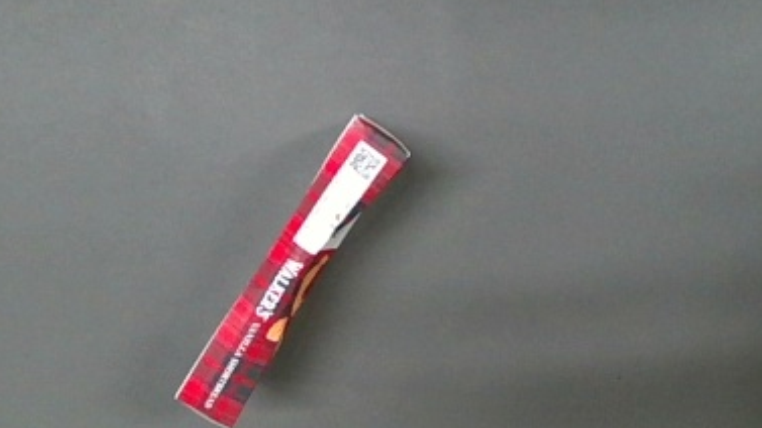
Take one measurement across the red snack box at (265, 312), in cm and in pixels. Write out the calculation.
Actual span ≈ 21.6 cm
Endpoints: (199, 413), (385, 131)
Span in pixels = √((385 − 199)² + (413 − 131)²) = 338 px
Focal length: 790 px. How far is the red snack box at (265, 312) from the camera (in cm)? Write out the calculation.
Depth = focal length × actual span / span in pixels = 790 × 21.6 / 338 = 50.5 cm
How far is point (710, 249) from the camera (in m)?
0.566
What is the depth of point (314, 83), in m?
0.545
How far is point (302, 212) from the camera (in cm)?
48.4
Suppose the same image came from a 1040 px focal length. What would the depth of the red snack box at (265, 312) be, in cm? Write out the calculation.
Depth = focal length × actual span / span in pixels = 1040 × 21.6 / 338 = 66.5 cm
